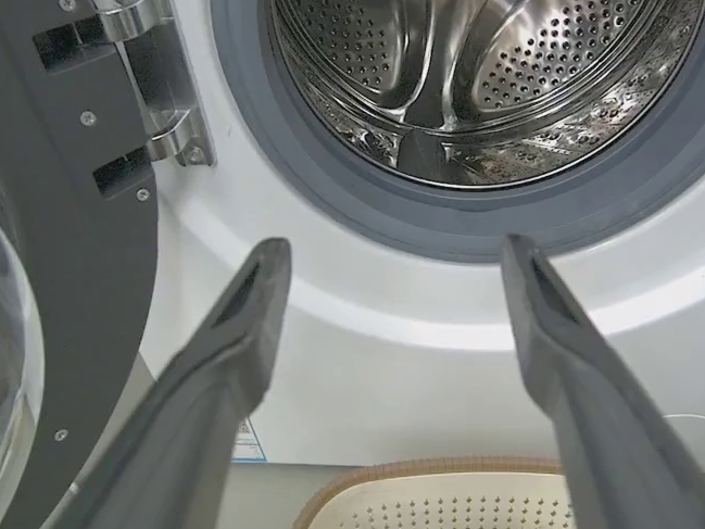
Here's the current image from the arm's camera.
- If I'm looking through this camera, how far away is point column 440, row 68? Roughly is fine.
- Around 0.41 metres.
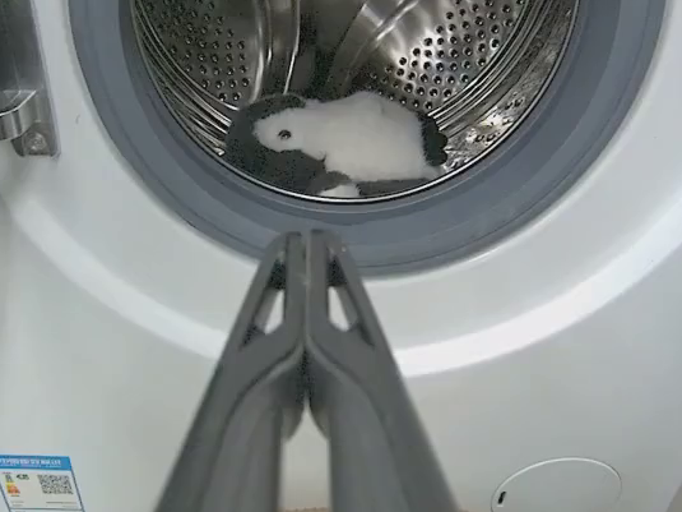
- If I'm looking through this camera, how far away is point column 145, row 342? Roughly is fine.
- Around 0.45 metres.
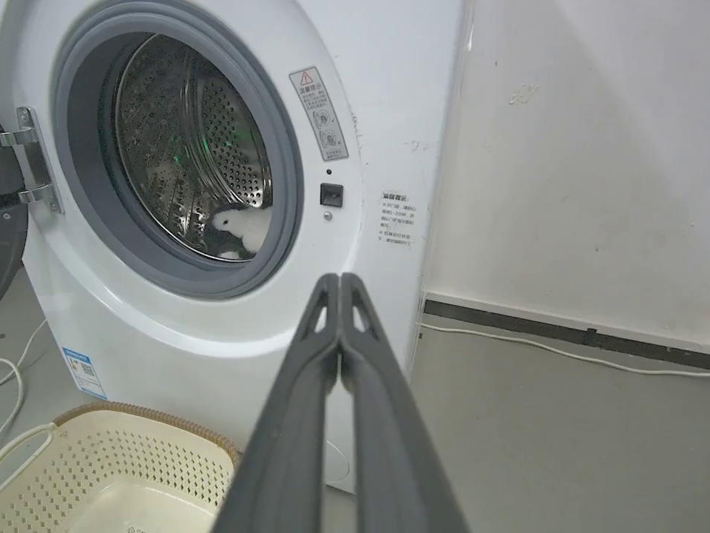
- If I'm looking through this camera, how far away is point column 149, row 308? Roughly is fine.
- Around 0.52 metres.
